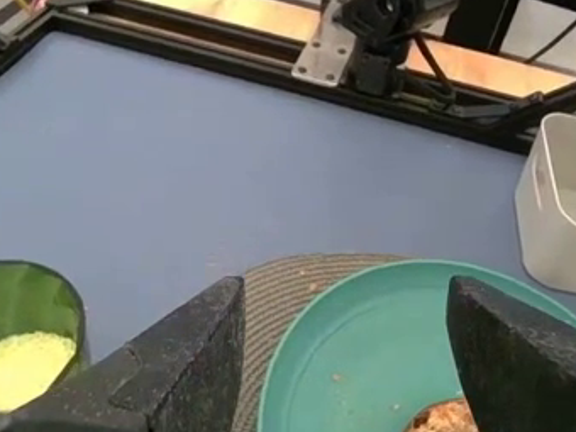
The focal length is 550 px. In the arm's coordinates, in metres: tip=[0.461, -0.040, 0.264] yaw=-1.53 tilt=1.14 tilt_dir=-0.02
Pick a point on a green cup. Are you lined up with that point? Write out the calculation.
Green cup: pixel (4, 299)
Spot straight below the gripper: below the picture
Gap right in the picture ~ -0.153 m
Gap up in the picture ~ 0.110 m
Picture right, in the arm's axes = (cos(yaw), sin(yaw)) = (cos(-1.53), sin(-1.53)) = (0.041, -0.999)
Picture up, in the arm's axes = (-sin(yaw), cos(yaw)) = (0.999, 0.041)
Move = gap right * picture right + gap up * picture up = -0.153 * (0.041, -0.999) + 0.110 * (0.999, 0.041) = (0.104, 0.157) m
New position = tip + move = (0.461, -0.040) + (0.104, 0.157) = (0.565, 0.117) m
Length of the move = sqrt(0.104**2 + 0.157**2) = 0.188 m
Lined up (within 0.02 m)? 0.188 >= 0.02, so no
